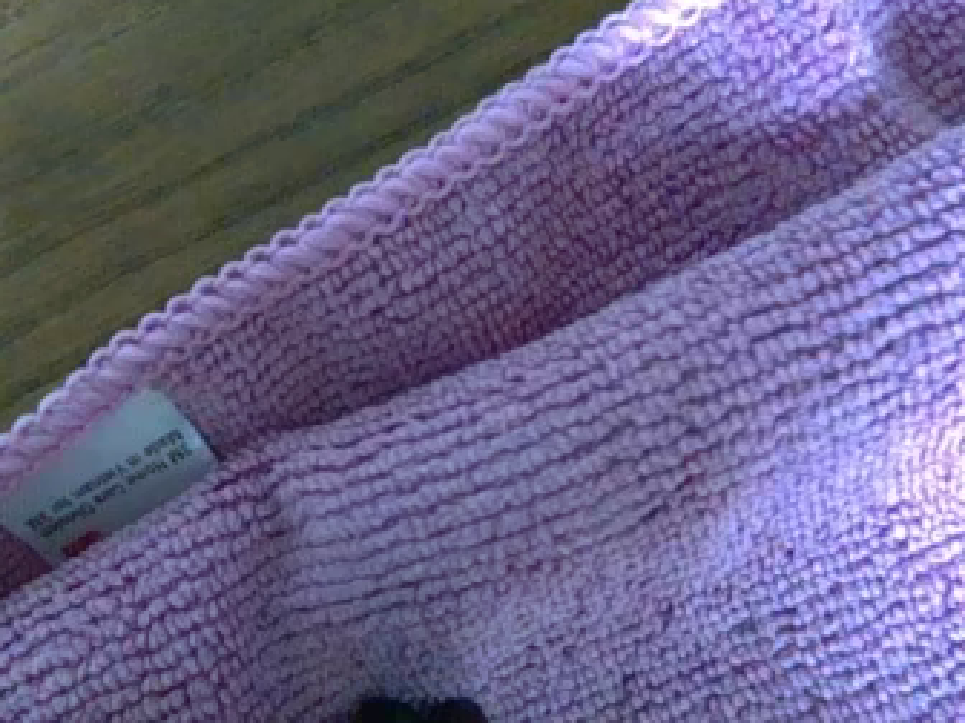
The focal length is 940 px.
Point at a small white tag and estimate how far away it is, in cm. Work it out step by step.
Pixel: (130, 463)
Edges: (27, 541), (186, 422)
Apparent size = sqrt((186 - 27)^2 + (541 - 422)^2) = 199 px
True size: about 1.9 cm
Depth = focal length * true size / apparent size = 940 * 1.9 / 199 = 9.0 cm
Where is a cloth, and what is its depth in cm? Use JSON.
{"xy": [756, 411], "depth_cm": 8.1}
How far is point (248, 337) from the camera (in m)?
0.09
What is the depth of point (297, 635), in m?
0.09
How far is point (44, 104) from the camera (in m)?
0.10
